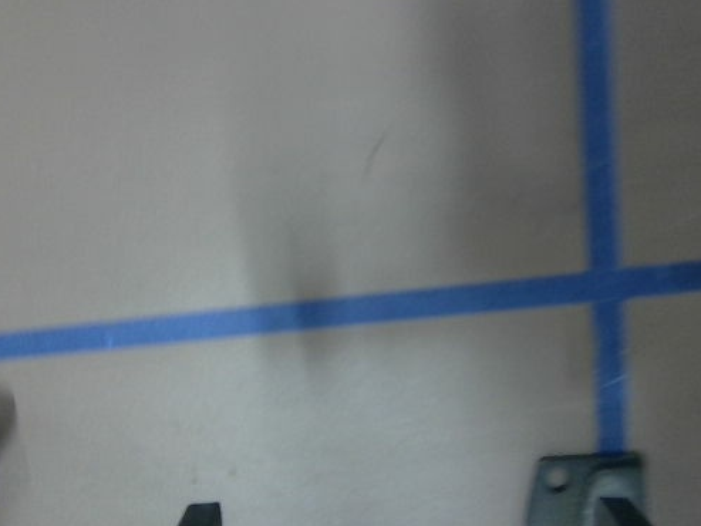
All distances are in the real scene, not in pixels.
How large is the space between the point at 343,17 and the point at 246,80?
3.8 centimetres

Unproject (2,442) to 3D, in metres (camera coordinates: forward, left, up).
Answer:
(0.263, 0.137, -0.071)

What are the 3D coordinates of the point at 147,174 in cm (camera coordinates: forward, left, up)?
(23.8, 7.2, 3.1)

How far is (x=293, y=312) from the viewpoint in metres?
0.239

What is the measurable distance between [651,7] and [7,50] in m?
0.216

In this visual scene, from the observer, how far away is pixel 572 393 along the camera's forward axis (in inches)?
9.11

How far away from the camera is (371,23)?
219 millimetres

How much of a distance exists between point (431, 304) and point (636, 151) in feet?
0.275

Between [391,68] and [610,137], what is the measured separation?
7.5cm

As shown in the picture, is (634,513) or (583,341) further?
(583,341)

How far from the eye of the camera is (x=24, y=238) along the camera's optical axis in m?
0.247

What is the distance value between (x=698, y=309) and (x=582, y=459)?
0.217 feet

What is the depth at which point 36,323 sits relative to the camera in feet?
0.827

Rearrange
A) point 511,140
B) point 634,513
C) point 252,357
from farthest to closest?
point 252,357 → point 511,140 → point 634,513

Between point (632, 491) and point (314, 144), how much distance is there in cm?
16.6

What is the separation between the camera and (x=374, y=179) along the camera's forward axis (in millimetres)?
228

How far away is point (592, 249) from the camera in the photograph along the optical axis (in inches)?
8.77

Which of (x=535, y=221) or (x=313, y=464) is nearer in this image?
(x=535, y=221)

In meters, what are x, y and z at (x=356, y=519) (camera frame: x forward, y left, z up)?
(0.251, -0.002, -0.098)

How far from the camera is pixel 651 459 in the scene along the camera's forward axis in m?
0.233

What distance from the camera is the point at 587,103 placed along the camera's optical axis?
215 mm

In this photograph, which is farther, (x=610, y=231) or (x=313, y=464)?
(x=313, y=464)

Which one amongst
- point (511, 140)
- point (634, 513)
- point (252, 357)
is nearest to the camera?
point (634, 513)
